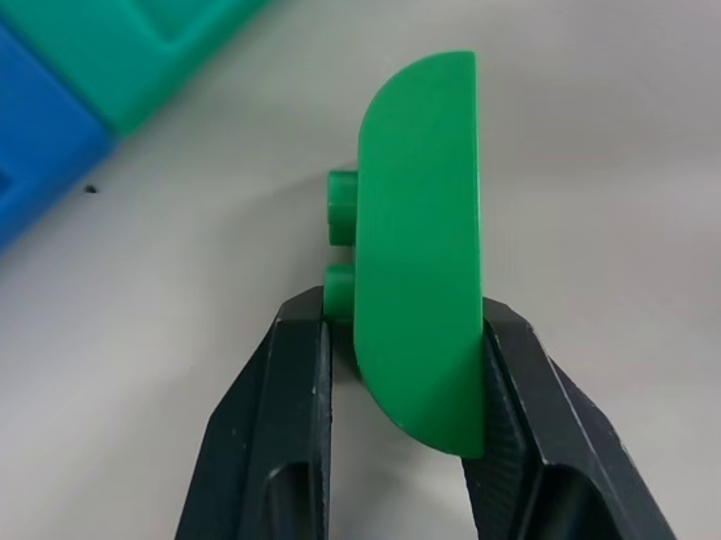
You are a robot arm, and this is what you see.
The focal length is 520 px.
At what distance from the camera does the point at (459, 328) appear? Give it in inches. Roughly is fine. 3 in.
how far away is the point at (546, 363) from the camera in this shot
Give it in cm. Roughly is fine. 7 cm.
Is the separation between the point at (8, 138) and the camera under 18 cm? Yes.
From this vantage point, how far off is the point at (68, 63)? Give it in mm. 77 mm.
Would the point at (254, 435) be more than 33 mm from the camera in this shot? Yes.
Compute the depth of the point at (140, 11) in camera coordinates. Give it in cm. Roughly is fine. 8 cm.
